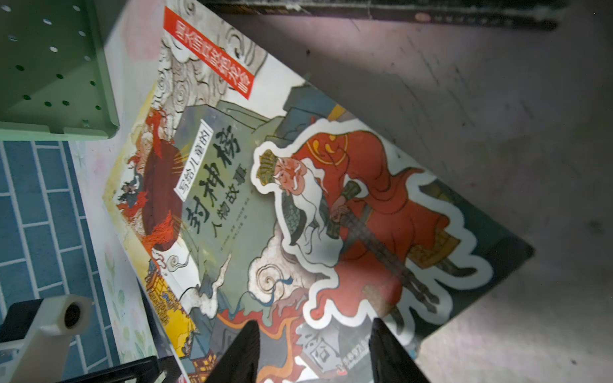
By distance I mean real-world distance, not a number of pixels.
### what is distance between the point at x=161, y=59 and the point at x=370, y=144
16.4cm or so.

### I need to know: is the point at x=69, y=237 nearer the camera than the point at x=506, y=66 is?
no

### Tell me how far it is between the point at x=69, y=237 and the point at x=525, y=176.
Around 76.0cm, point to point.

